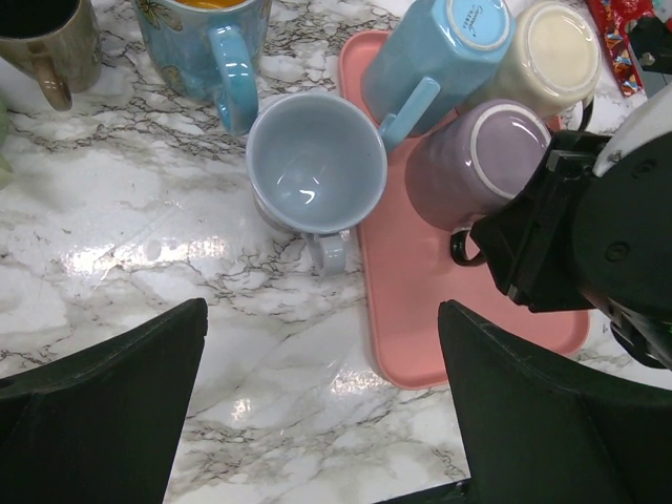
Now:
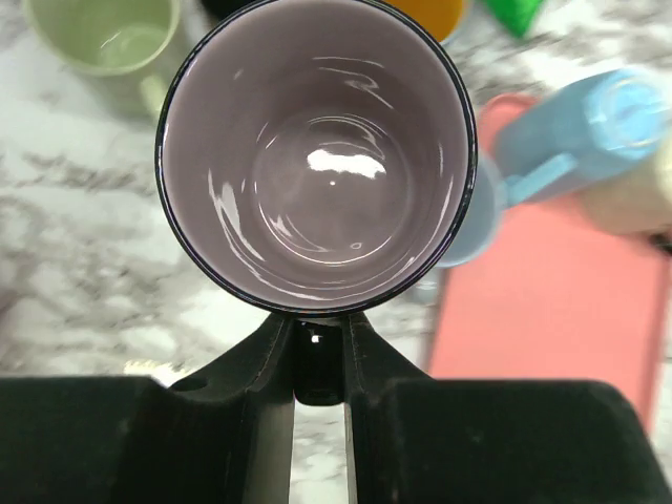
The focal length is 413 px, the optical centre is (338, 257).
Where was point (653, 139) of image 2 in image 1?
[506, 34]
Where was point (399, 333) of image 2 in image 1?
[332, 309]
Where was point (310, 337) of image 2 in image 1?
moved
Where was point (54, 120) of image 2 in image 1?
out of view
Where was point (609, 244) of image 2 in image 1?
hidden
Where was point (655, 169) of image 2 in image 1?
[518, 66]
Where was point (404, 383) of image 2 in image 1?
on the gripper
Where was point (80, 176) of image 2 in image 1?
out of view
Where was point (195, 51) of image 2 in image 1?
moved
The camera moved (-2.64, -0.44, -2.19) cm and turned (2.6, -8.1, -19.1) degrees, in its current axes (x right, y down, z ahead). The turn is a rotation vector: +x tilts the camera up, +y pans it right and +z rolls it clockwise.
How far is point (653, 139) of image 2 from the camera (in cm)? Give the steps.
Match in image 1: (506, 34)
Lens distortion: small
With the camera's turn undone = (506, 34) rotated by (-2.6, 8.1, 19.1) degrees = (640, 121)
Shift in y = 121 - 139 = -18 px
Pixels from centre = 121 - 257 = -136 px
Depth = (focal length * move down - pixels from centre * move ahead) / shift = (413 * (-0.44) - (-136) * (-2.19)) / (-18) = (-181.72 - 297.84) / (-18) = -479.56 / (-18) = 26.6 cm
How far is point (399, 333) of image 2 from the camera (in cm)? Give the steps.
Match in image 1: (332, 309)
Lens distortion: small
With the camera's turn undone = (332, 309) rotated by (-2.6, 8.1, 19.1) degrees = (370, 333)
Shift in x = 370 - 399 = -29 px
Pixels from centre = 370 - 338 = 32 px
Depth = (focal length * move right - pixels from centre * move ahead) / shift = (413 * (-2.64) - 32 * (-2.19)) / (-29) = (-1090.32 - (-70.08)) / (-29) = -1020.24 / (-29) = 35.2 cm
